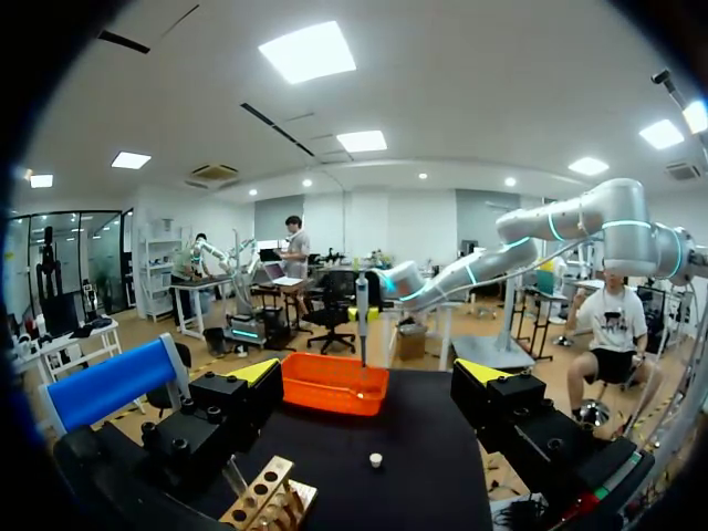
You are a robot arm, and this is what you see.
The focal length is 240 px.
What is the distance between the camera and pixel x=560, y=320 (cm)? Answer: Relative to the camera, pixel x=560, y=320 sits at a depth of 288.7 cm.
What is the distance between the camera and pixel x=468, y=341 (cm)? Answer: Relative to the camera, pixel x=468, y=341 sits at a depth of 244.9 cm.
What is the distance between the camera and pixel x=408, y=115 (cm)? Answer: Relative to the camera, pixel x=408, y=115 sits at a depth of 215.3 cm.
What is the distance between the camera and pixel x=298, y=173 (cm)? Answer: Relative to the camera, pixel x=298, y=173 sits at a depth of 384.3 cm.
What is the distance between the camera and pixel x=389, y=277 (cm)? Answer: Relative to the camera, pixel x=389, y=277 sits at a depth of 74.5 cm.
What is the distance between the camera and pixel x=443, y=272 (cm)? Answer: Relative to the camera, pixel x=443, y=272 sits at a depth of 72.7 cm.
